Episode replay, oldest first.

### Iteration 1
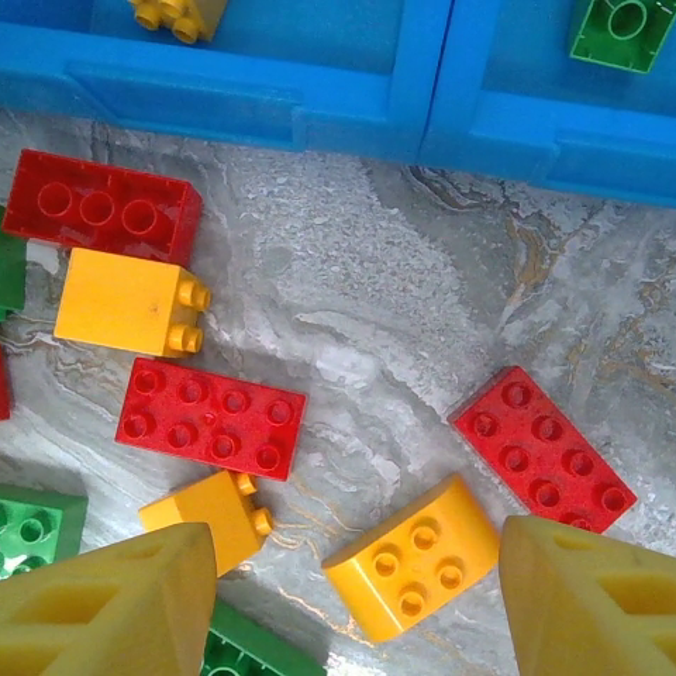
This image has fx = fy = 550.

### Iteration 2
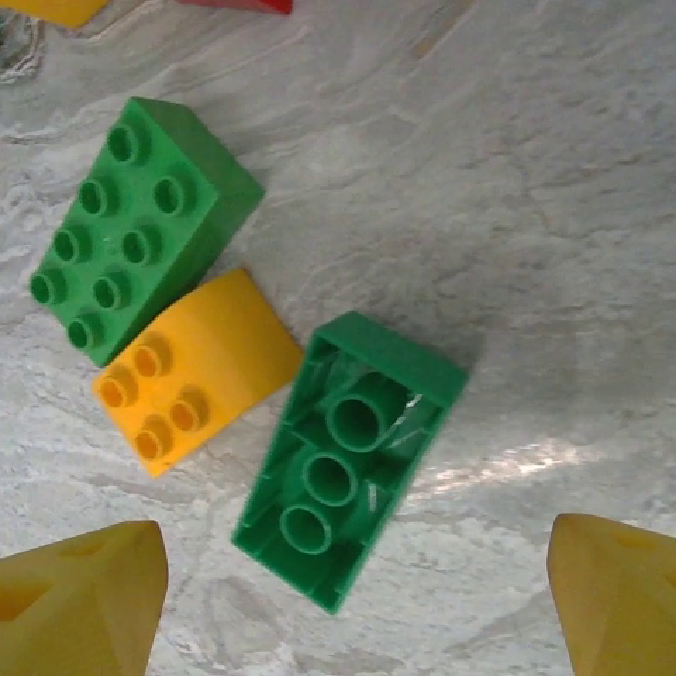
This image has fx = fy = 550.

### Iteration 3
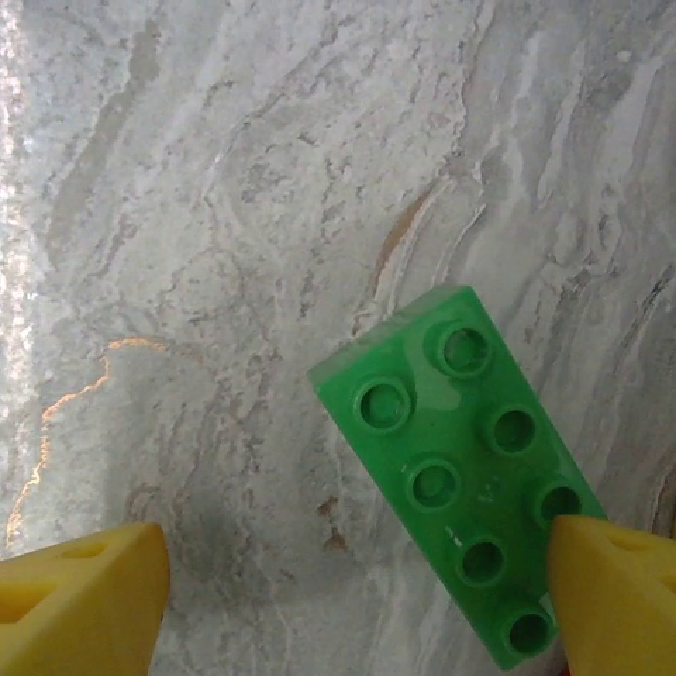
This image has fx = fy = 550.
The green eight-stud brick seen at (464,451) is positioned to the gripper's right.
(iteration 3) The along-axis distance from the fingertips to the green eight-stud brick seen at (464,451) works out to 7 mm.
